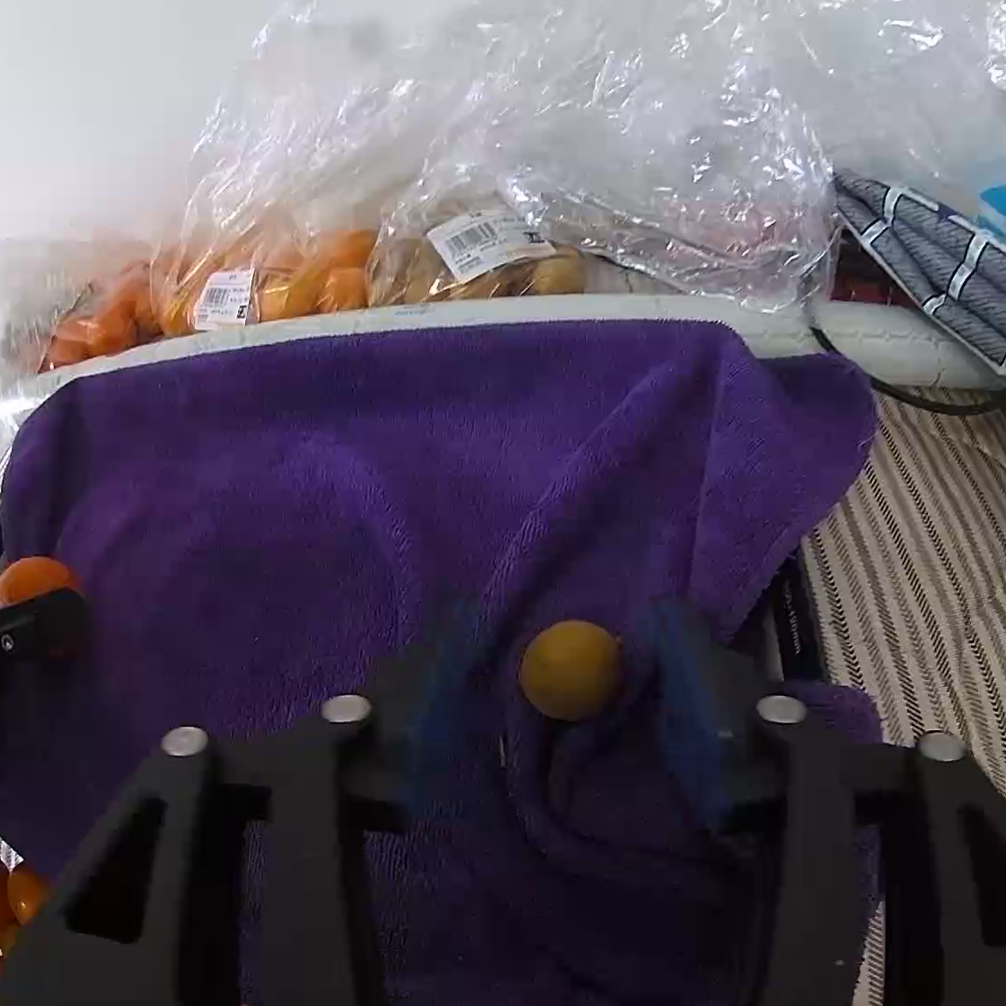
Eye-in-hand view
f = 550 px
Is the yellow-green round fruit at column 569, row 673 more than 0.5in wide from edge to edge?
yes
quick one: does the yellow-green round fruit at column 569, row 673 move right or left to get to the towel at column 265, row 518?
left
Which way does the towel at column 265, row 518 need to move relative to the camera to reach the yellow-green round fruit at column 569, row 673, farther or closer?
closer
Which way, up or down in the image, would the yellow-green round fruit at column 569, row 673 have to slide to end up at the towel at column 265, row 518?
up
